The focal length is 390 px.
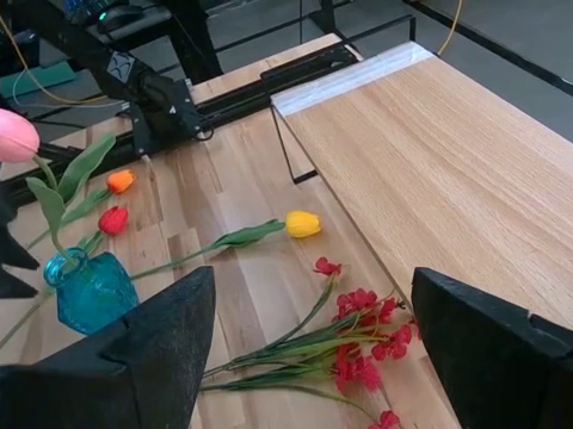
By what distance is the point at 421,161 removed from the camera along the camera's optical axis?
13.92 inches

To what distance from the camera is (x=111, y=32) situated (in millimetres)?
1012

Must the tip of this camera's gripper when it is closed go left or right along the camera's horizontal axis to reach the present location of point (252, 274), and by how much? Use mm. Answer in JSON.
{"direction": "left", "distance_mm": 53}

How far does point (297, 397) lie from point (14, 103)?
12.629ft

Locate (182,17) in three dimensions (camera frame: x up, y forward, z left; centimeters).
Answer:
(55.3, 107.2, 29.3)

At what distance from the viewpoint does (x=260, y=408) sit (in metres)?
0.383

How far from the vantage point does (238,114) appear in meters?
0.726

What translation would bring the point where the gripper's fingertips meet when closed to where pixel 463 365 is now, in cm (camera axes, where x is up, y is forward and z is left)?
(-1.4, -2.7, -2.8)

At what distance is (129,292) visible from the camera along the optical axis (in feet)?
1.448

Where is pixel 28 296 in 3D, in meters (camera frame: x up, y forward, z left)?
(-0.103, 0.479, 0.325)

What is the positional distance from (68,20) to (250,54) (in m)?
2.484

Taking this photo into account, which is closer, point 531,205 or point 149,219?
point 531,205

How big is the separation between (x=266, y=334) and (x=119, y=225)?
0.976ft

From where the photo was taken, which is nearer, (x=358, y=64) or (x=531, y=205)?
(x=531, y=205)

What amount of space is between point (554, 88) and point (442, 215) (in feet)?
6.874

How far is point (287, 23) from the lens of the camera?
2978mm

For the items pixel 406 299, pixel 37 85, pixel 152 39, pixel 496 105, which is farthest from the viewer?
pixel 37 85

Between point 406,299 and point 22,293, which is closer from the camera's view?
point 406,299

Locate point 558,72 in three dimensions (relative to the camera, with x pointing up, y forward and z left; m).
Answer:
(0.737, 1.989, -1.400)

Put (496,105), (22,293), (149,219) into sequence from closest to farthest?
(496,105) → (22,293) → (149,219)

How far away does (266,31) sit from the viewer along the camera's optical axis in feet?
9.744

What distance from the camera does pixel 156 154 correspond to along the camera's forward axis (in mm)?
712

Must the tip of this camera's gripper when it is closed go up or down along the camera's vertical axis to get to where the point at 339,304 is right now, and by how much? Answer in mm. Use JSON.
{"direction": "down", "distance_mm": 77}

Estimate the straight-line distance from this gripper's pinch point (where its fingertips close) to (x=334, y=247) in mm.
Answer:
387

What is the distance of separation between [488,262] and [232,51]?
117.74 inches

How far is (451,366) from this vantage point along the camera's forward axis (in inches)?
3.40

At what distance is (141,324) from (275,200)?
49.9 centimetres
